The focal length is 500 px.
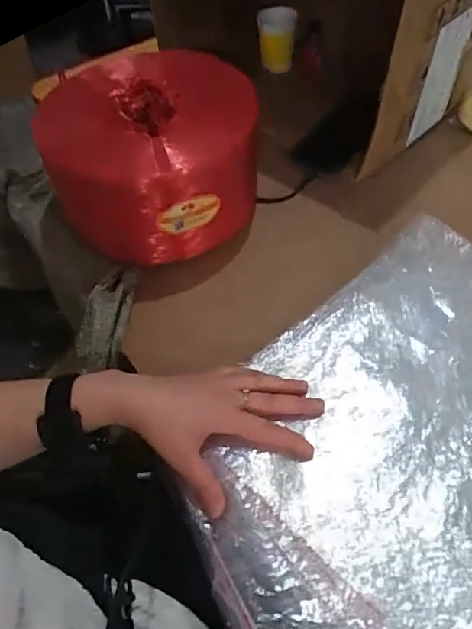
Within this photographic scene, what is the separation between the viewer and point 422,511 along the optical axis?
0.41 meters

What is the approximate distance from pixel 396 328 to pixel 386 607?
0.26m

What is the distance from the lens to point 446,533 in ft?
1.31

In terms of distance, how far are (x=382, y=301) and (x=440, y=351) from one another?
0.260 feet

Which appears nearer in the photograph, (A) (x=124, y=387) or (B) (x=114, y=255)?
(A) (x=124, y=387)

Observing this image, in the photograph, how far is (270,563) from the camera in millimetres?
395

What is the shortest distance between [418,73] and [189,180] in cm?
34.2

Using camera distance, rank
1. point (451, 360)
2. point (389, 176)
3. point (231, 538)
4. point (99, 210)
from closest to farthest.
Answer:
point (231, 538) → point (451, 360) → point (99, 210) → point (389, 176)

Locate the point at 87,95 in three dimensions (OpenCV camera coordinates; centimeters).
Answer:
(-17.4, -25.8, 59.1)

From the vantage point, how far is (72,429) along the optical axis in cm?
48.1

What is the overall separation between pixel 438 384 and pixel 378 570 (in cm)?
18.6

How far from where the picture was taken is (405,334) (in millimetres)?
526

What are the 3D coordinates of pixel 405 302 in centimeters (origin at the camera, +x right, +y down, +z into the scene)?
(18.3, -1.3, 54.4)

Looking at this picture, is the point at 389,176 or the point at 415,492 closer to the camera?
the point at 415,492

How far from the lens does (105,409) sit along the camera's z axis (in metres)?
0.43

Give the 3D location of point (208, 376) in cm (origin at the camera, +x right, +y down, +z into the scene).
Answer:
(-2.7, 5.9, 48.1)

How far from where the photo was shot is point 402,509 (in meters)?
0.41

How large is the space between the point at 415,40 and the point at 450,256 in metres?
0.26

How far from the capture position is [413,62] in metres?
0.62

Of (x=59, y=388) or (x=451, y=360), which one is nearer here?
(x=59, y=388)

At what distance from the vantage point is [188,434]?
43.8 cm

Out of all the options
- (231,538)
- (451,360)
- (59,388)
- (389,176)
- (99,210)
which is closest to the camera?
(231,538)

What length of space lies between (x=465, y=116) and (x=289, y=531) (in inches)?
25.88
